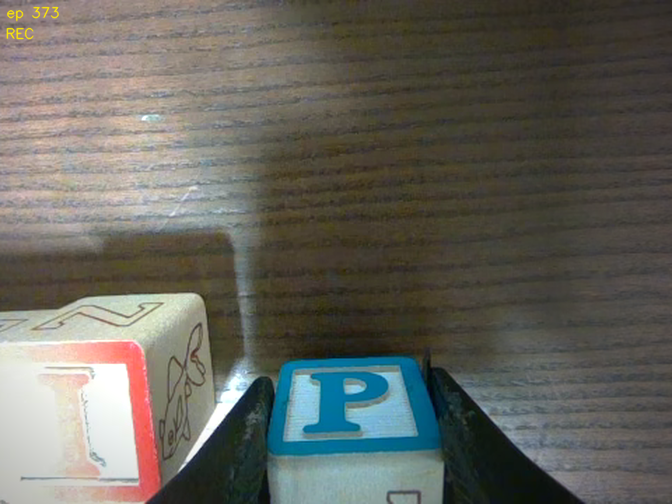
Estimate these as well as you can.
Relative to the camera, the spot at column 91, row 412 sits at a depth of 3 in.
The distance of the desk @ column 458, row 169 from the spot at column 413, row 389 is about 2 in.
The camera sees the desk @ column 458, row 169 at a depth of 4 in.
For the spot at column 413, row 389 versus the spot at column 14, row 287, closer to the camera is the spot at column 413, row 389.
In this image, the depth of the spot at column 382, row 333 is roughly 4 in.
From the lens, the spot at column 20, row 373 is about 3 in away.
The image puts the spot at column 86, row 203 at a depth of 4 in.
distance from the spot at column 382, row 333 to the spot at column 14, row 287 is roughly 3 in
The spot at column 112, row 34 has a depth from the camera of 4 in.
